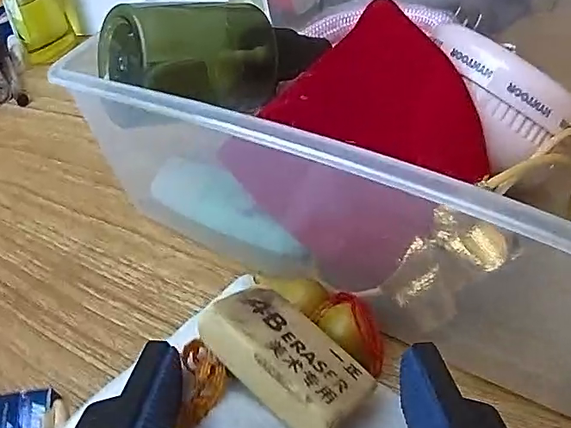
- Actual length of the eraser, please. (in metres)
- 0.039m
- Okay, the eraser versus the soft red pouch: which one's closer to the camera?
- The eraser
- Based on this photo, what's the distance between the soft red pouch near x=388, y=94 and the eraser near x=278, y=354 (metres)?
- 0.084m
